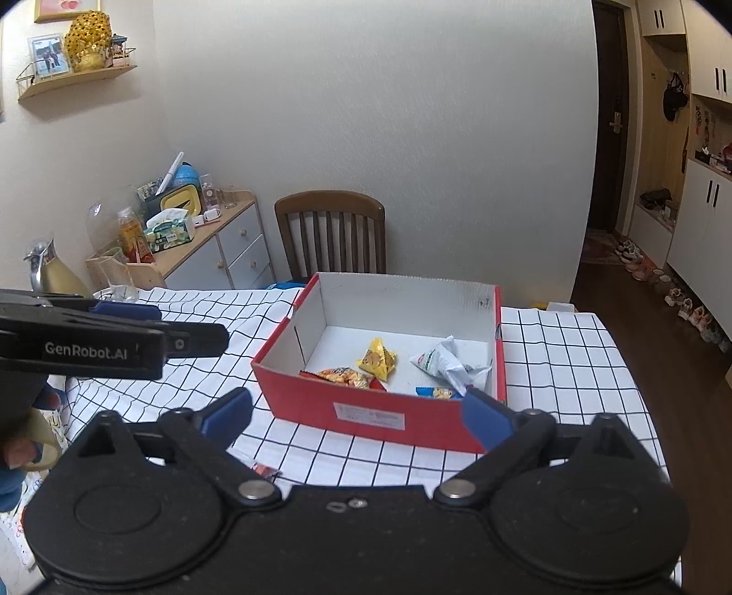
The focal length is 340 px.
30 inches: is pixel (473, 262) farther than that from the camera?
Yes
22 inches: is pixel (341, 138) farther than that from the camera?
Yes
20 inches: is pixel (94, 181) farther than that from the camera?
Yes
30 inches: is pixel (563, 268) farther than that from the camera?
Yes
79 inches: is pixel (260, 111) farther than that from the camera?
No
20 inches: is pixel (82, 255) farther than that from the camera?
Yes
